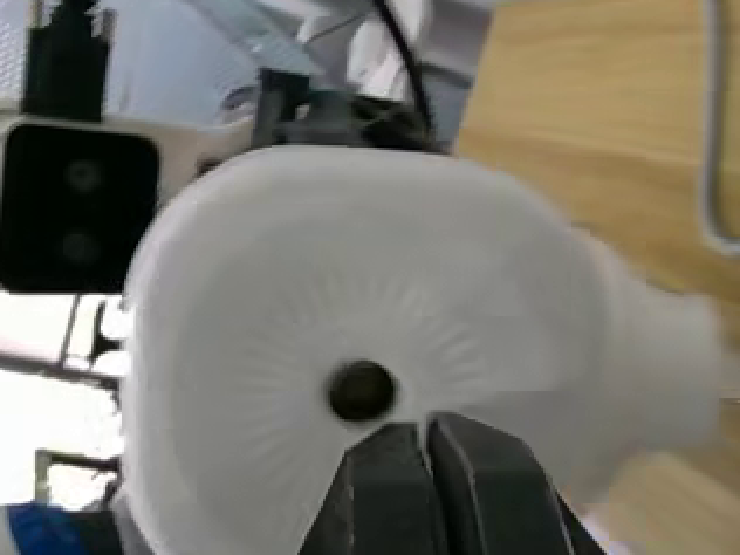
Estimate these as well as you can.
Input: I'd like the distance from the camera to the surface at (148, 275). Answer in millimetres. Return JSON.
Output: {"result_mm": 112}
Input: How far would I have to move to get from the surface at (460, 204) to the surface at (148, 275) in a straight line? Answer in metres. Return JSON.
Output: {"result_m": 0.041}
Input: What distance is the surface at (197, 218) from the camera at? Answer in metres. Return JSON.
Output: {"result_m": 0.114}
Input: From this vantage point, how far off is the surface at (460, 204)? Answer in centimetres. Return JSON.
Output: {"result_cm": 12.0}
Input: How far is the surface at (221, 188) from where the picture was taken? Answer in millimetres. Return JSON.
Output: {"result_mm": 113}
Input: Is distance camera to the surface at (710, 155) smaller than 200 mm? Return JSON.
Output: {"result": false}
